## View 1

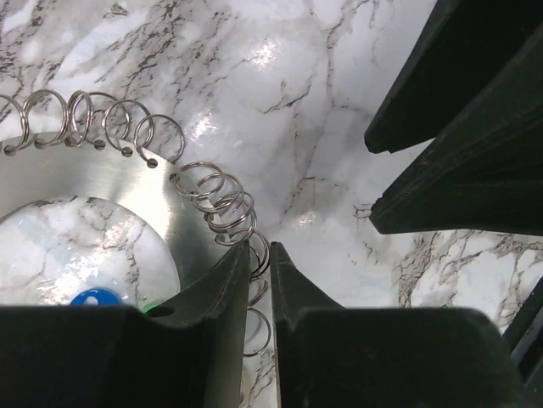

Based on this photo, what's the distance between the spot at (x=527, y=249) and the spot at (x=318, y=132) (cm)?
15.5 centimeters
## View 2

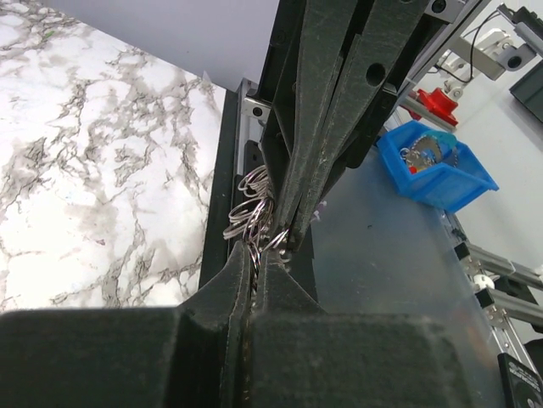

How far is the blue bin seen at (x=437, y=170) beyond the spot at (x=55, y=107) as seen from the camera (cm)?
24.9 centimeters
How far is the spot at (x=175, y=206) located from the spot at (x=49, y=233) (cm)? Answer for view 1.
5.4 centimeters
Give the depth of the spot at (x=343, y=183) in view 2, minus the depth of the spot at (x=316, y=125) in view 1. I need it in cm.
48.7 centimeters
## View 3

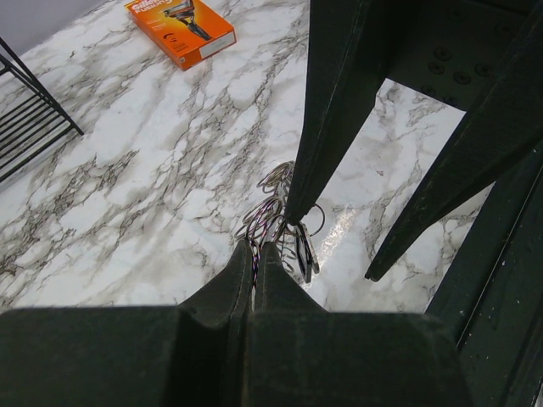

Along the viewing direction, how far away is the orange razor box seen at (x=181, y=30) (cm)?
50.4 centimeters
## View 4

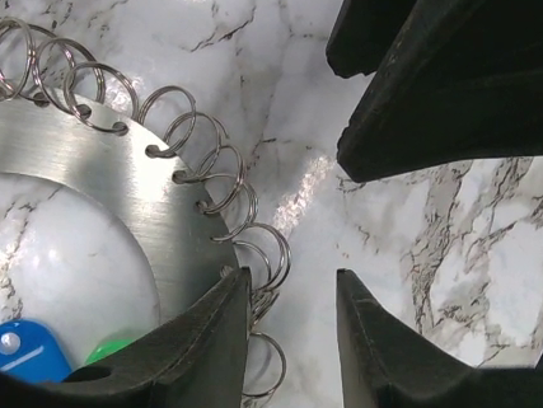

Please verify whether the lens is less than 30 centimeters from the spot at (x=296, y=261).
Yep
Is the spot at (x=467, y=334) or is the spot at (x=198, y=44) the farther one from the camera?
The spot at (x=467, y=334)
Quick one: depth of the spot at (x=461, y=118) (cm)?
10.3 centimeters
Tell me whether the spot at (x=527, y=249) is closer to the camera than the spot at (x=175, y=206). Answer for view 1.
Nope
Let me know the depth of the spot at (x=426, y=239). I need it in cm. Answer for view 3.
33.8 centimeters
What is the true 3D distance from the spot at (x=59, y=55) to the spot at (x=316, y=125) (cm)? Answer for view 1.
12.0 centimeters
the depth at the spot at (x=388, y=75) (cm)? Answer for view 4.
9.9 centimeters
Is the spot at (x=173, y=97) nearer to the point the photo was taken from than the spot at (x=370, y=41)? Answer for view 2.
Nope
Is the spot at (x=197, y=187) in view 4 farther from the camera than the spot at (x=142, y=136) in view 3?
Nope
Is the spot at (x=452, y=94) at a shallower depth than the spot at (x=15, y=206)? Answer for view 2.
Nope
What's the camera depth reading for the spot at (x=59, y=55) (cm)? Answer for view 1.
14.1 centimeters
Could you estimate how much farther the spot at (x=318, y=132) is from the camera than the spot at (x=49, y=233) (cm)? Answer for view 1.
2.8 centimeters
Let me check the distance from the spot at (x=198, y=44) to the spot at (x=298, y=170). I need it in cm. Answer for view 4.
5.5 centimeters
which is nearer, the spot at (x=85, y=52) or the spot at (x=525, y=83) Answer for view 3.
The spot at (x=525, y=83)
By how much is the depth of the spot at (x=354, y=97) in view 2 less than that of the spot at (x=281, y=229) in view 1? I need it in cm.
2.8 centimeters
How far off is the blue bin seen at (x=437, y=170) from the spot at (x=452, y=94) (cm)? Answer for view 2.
83.5 centimeters
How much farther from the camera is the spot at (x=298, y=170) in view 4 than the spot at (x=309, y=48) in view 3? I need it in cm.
7.9 centimeters
